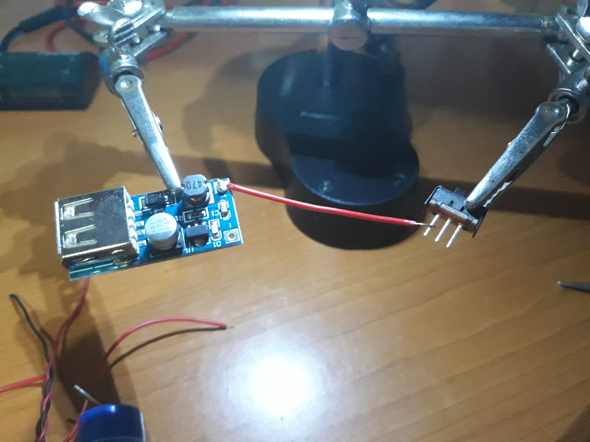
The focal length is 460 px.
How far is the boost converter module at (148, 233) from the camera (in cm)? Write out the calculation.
Endpoints: (56, 242), (236, 206)
Real size ~ 3.7 cm
Apparent size = sqrt((236 - 56)**2 + (242 - 206)**2) = 184 px
Distance from the camera = focal length * real size / apparent size = 460 * 3.7 / 184 = 9.2 cm
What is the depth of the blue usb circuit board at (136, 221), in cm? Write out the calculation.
Endpoints: (56, 241), (235, 205)
Real size ~ 3.7 cm
Apparent size = sqrt((235 - 56)**2 + (241 - 205)**2) = 183 px
Distance from the camera = focal length * real size / apparent size = 460 * 3.7 / 183 = 9.3 cm
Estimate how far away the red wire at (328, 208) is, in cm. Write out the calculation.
Endpoints: (229, 185), (430, 226)
Real size ~ 4.5 cm
Apparent size = sqrt((430 - 229)**2 + (226 - 185)**2) = 205 px
Distance from the camera = focal length * real size / apparent size = 460 * 4.5 / 205 = 10.1 cm
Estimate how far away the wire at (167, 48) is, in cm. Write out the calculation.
Endpoints: (146, 60), (192, 32)
Real size ~ 3.2 cm
Apparent size = sqrt((192 - 146)**2 + (60 - 32)**2) = 54 px
Distance from the camera = focal length * real size / apparent size = 460 * 3.2 / 54 = 27.3 cm
